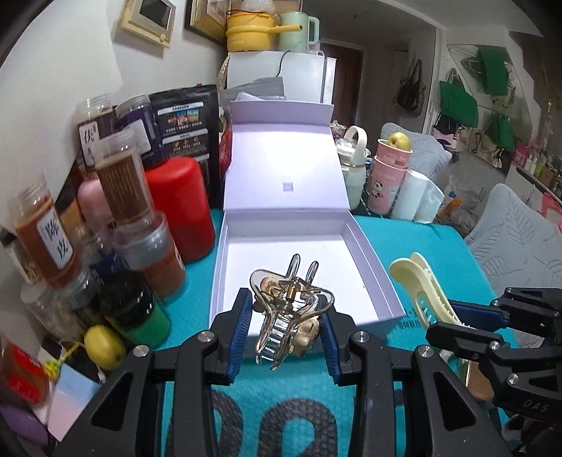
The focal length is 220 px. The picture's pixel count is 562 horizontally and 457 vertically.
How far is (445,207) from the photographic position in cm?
163.8

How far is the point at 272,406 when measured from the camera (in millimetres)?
175

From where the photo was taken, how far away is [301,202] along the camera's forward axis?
37.7cm

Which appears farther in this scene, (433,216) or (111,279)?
(433,216)

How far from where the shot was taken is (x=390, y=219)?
509mm

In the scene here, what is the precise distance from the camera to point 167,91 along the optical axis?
291mm

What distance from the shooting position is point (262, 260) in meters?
0.35

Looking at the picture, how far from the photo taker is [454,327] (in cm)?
9.1

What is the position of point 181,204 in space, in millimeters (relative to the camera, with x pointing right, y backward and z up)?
(-139, -283, 34)

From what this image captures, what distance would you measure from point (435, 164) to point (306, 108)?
1.406 feet

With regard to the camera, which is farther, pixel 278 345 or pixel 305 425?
pixel 305 425

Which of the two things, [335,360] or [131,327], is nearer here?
[335,360]

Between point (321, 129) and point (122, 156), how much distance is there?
403 millimetres

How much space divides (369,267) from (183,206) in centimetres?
28.3

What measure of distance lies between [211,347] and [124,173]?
0.21 meters

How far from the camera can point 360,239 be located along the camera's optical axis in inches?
13.43

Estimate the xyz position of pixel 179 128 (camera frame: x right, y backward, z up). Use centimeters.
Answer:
(-17.7, -33.0, 17.9)

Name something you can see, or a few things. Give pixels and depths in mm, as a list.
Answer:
- red canister [181,217]: 291 mm
- pink cup [389,174]: 443 mm
- open white box [368,268]: 312 mm
- teal mat [449,258]: 370 mm
- white roll [414,195]: 448 mm
